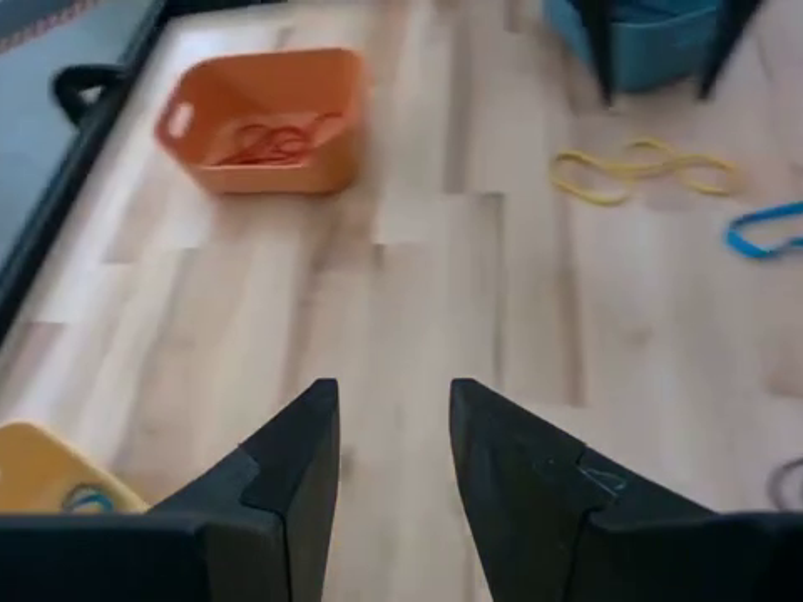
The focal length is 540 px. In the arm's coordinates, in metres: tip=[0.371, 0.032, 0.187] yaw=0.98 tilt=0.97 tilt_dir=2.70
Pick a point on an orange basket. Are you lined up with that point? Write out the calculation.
Orange basket: pixel (261, 119)
Going straight down, the gripper lands at: (449, 563)
Offset right in the picture ≈ -0.121 m
Offset up in the picture ≈ 0.350 m
Picture right, in the arm's axes = (cos(yaw), sin(yaw)) = (cos(0.98), sin(0.98)) = (0.557, 0.830)
Picture up, in the arm's axes = (-sin(yaw), cos(yaw)) = (-0.830, 0.557)
Move = offset right × picture right + offset up × picture up = -0.121 × (0.557, 0.830) + 0.350 × (-0.830, 0.557) = (-0.358, 0.095) m
New position = tip + move = (0.371, 0.032) + (-0.358, 0.095) = (0.013, 0.127) m
Length of the move = √((-0.358)² + 0.095²) = 0.370 m
Lined up (within 0.02 m)? 0.370 ≥ 0.02, so no
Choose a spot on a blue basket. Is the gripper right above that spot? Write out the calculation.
Blue basket: pixel (663, 30)
Going straight down, the gripper lands at: (449, 563)
Offset right in the picture ≈ 0.174 m
Offset up in the picture ≈ 0.301 m
Picture right, in the arm's axes = (cos(yaw), sin(yaw)) = (cos(0.98), sin(0.98)) = (0.557, 0.830)
Picture up, in the arm's axes = (-sin(yaw), cos(yaw)) = (-0.830, 0.557)
Move = offset right × picture right + offset up × picture up = 0.174 × (0.557, 0.830) + 0.301 × (-0.830, 0.557) = (-0.153, 0.312) m
New position = tip + move = (0.371, 0.032) + (-0.153, 0.312) = (0.218, 0.344) m
Length of the move = √((-0.153)² + 0.312²) = 0.347 m
Lined up (within 0.02 m)? 0.347 ≥ 0.02, so no
